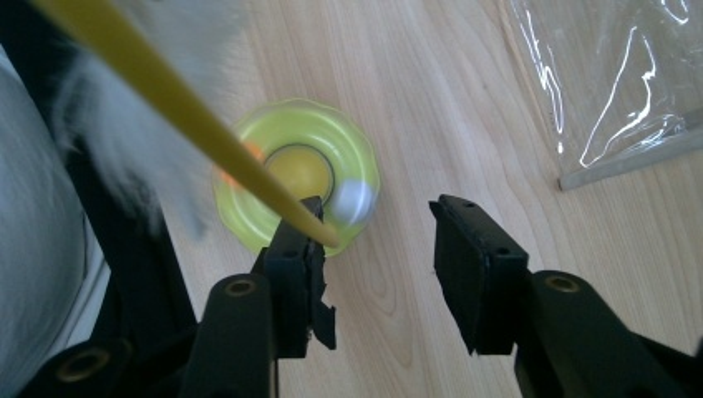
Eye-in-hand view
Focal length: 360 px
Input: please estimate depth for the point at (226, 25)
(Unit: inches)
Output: 9.3 inches.
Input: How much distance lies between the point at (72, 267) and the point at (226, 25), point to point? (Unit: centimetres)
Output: 20.8 centimetres.
